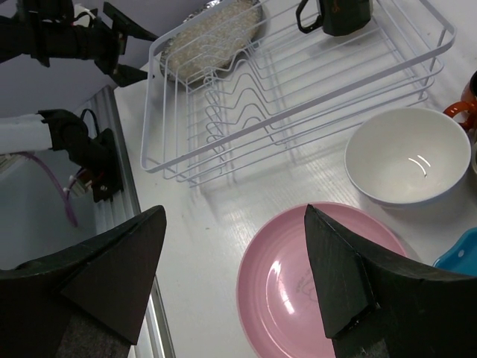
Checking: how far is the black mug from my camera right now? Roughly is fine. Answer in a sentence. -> The distance between the camera and the black mug comes out to 0.44 m.
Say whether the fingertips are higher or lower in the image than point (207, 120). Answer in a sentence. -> In the image, the fingertips appear lower than point (207, 120).
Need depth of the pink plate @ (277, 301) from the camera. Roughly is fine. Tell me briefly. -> The pink plate is at a depth of 0.35 m.
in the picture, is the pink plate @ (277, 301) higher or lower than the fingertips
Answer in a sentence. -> In the picture, the pink plate @ (277, 301) appears lower than the fingertips.
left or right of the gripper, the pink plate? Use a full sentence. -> For alignment with the pink plate, the direction of travel is right.
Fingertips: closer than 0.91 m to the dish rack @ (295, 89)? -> yes
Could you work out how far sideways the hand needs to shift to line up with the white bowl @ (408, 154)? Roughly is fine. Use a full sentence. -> The side-to-side move that centers the gripper on the white bowl is 0.20 m right.
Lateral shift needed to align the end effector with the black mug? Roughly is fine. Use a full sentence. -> The lateral move that lines the hand up with the black mug is 0.15 m right.
